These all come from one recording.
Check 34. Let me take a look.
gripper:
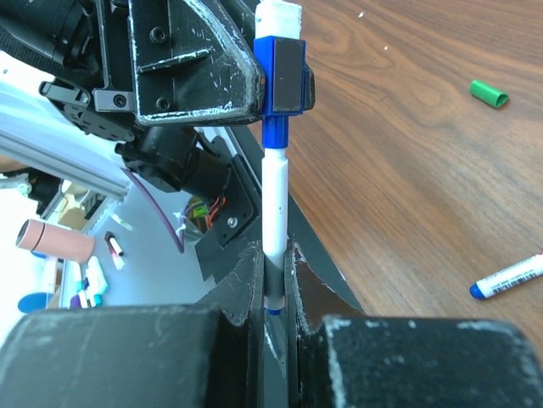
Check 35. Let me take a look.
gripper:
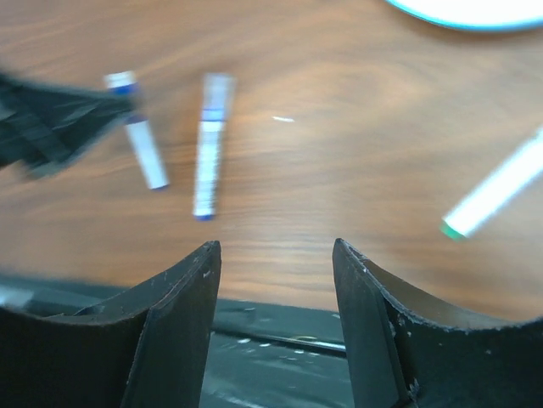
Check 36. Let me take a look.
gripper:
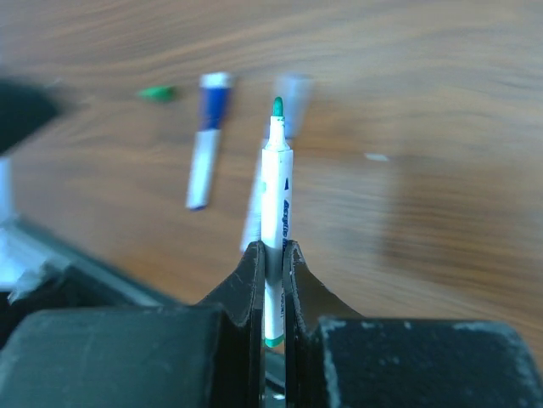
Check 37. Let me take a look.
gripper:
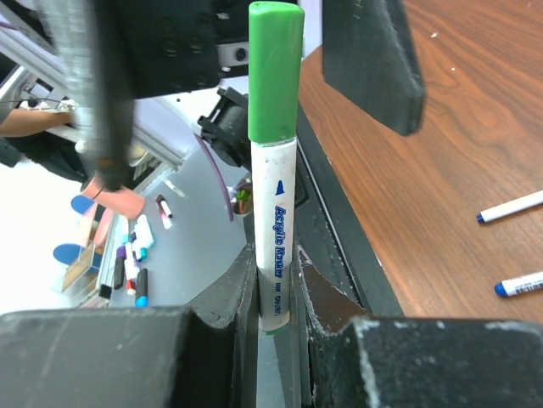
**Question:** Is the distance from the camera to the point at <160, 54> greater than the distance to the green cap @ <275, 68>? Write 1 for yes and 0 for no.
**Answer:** 1

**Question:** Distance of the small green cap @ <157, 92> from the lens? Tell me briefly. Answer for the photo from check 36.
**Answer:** Looks like 28.7 centimetres.

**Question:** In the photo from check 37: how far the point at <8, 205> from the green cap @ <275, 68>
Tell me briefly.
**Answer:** It's about 295.7 centimetres.

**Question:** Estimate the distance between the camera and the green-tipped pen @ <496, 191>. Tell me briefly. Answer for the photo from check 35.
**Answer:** 21.3 centimetres.

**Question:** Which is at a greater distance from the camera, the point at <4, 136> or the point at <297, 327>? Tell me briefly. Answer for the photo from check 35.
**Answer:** The point at <297, 327>.

